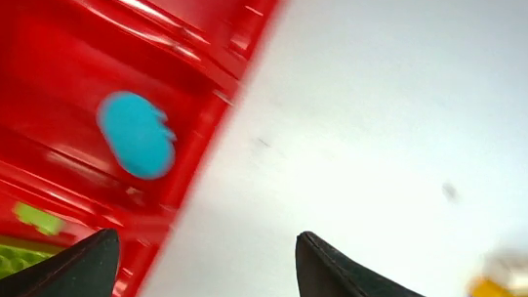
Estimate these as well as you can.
Would pushing the lime green brick at (2, 256) toward the gripper mean moving it leftward in the camera's view? Format: JSON
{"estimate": "no"}
In a left-to-right mirrored copy of this picture, which half holds the part of the red tray at (41, 34): left or right? Format: JSON
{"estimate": "right"}
From the camera's view, which way, right or left, would the lime green brick at (2, 256) need to slide to meet the gripper? Format: JSON
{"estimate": "right"}
